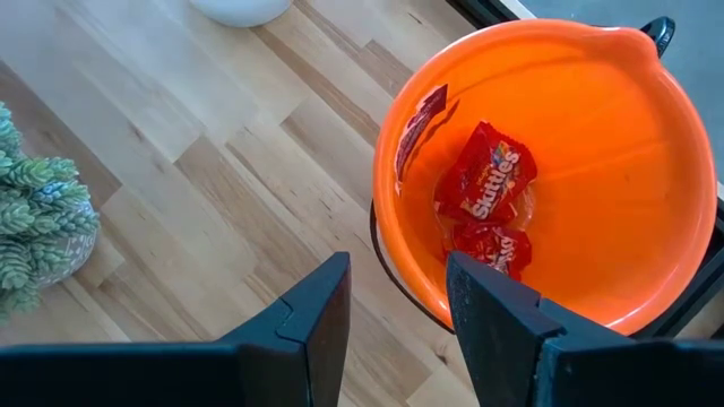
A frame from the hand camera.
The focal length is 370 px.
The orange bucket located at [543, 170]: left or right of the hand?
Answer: In the photo, the orange bucket located at [543, 170] is found to the right of the gripper.
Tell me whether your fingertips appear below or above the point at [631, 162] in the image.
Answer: In the image, the fingertips are below the point at [631, 162].
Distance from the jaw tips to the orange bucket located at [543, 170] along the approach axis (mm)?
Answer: Along where the gripper points, the separation between its tips and the orange bucket located at [543, 170] is 186 millimeters.
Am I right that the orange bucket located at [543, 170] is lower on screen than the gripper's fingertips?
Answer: No.
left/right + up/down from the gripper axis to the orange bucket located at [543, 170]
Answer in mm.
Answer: In gripper coordinates, pointing the fingers straight at the orange bucket located at [543, 170] calls for a shift of 127 millimeters to the right and 22 millimeters down.
